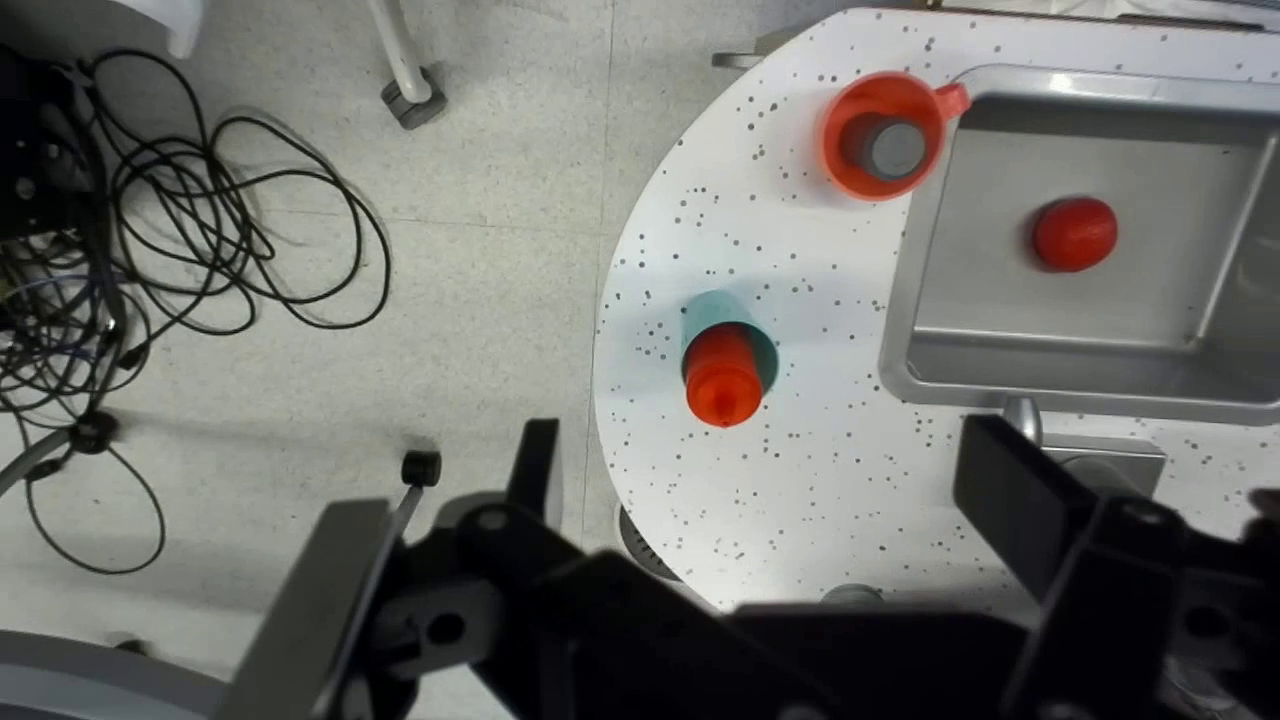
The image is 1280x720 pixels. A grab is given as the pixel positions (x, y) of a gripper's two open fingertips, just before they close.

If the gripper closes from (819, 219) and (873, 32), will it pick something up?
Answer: Yes

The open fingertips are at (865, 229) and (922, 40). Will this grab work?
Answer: Yes

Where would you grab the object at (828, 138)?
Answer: [[847, 217], [921, 54]]

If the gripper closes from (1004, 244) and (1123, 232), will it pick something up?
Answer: Yes

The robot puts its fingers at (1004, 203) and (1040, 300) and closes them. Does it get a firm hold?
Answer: No

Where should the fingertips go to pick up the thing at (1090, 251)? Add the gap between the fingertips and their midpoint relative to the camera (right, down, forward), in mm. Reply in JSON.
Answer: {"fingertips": [[1049, 184], [1078, 284]], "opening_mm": 69, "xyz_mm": [262, -77, 453]}

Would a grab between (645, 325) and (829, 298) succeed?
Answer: No

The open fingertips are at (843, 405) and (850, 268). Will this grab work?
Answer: No

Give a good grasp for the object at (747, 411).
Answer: [[720, 301], [734, 432]]

